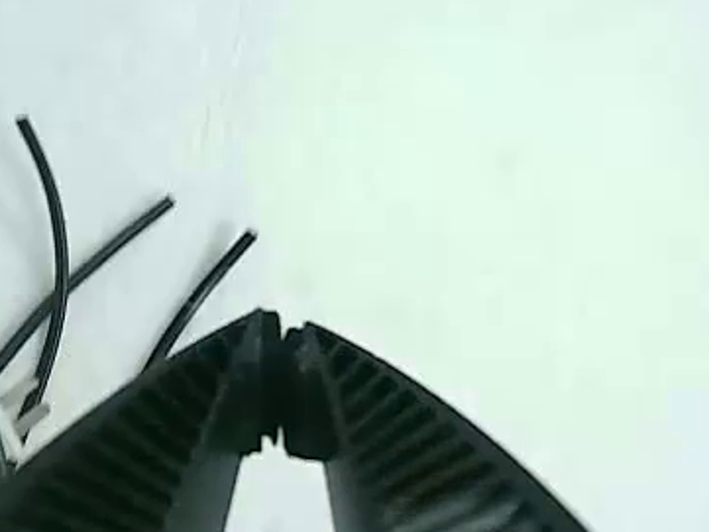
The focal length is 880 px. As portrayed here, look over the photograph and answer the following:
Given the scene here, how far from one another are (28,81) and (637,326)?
0.277 meters

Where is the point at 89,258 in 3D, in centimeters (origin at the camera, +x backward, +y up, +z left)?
(-32.0, 0.3, 9.6)

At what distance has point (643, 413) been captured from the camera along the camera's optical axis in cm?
39.4

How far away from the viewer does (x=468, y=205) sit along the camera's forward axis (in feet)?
1.257

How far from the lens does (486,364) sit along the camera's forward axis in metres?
0.371

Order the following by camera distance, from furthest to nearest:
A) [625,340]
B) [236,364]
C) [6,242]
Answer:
[625,340]
[6,242]
[236,364]

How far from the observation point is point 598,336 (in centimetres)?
39.4

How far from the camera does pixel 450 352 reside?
0.366 m

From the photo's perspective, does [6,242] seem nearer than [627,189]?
Yes

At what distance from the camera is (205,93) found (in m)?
0.348

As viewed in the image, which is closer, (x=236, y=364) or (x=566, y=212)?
(x=236, y=364)

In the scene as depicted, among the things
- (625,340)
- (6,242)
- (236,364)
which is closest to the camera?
(236,364)

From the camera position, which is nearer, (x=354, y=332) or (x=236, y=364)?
(x=236, y=364)

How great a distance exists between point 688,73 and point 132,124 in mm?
280

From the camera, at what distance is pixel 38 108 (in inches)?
12.70

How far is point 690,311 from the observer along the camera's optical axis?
0.415 metres

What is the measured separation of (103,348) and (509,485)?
24.6cm

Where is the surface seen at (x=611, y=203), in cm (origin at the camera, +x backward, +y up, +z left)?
(-41.1, 2.9, -11.9)

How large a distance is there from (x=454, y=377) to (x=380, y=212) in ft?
0.242

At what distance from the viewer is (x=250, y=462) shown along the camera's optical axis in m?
0.328

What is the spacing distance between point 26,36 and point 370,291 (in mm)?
164

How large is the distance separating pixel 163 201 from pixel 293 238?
53 mm

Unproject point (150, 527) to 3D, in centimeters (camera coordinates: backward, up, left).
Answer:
(-8.3, -2.4, 1.9)
